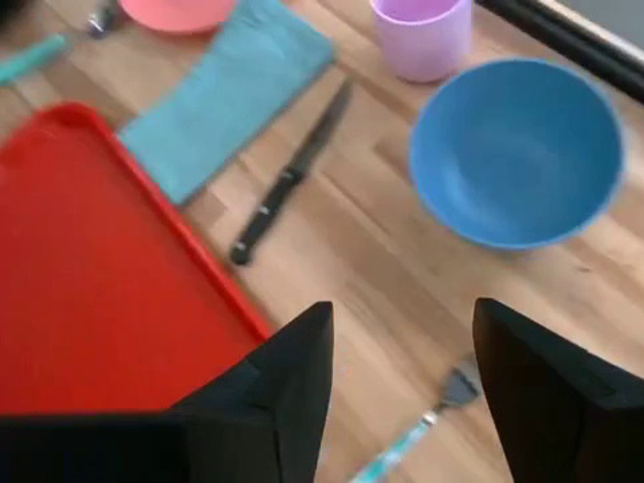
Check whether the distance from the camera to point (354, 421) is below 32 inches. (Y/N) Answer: Y
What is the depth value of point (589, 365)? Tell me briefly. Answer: Judging by eye, point (589, 365) is 2.6 inches from the camera.
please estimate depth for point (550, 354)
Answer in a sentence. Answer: Relative to the camera, point (550, 354) sits at a depth of 2.7 inches.
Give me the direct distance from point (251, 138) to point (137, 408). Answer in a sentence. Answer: The vector from point (251, 138) to point (137, 408) has a length of 10.9 inches.
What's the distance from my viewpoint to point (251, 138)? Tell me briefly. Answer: The distance from the camera to point (251, 138) is 17.7 inches.
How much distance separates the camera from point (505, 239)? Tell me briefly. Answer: The distance from the camera to point (505, 239) is 13.3 inches.
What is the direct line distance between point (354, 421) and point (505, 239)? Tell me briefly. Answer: The distance from point (354, 421) to point (505, 239) is 7.5 inches.
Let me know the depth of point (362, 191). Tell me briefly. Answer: Judging by eye, point (362, 191) is 15.8 inches from the camera.
